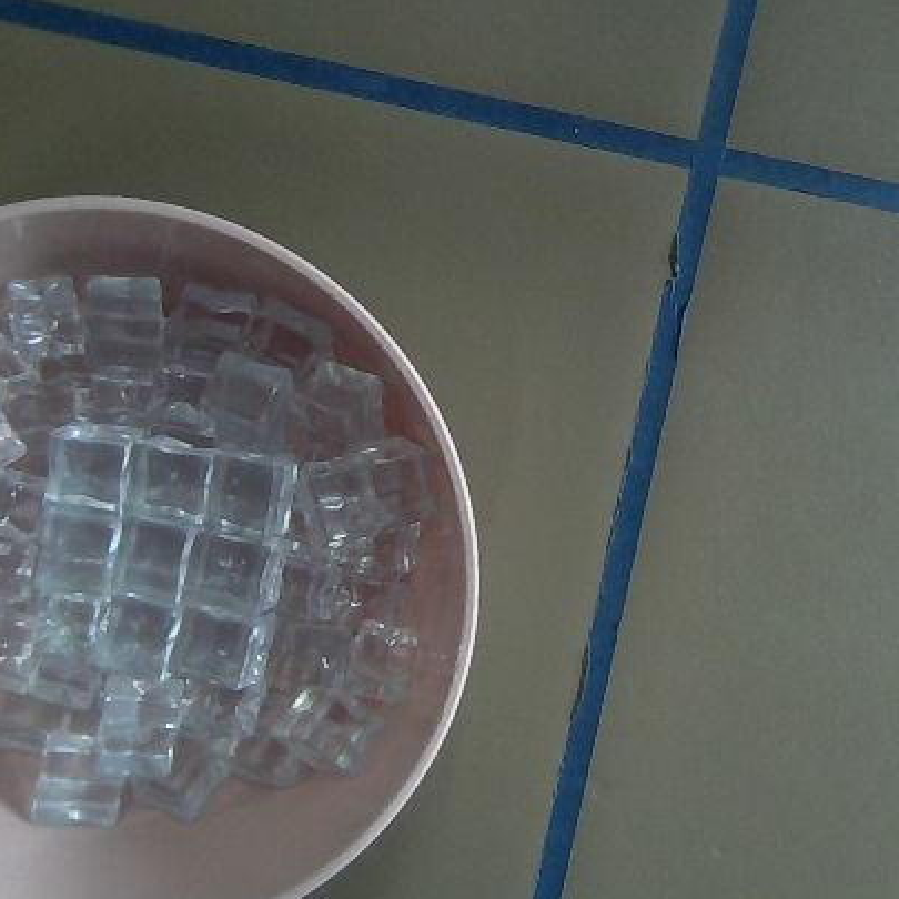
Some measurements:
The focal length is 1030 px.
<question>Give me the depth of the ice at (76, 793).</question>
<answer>31.8 centimeters</answer>
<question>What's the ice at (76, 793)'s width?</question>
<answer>2.5 centimeters</answer>
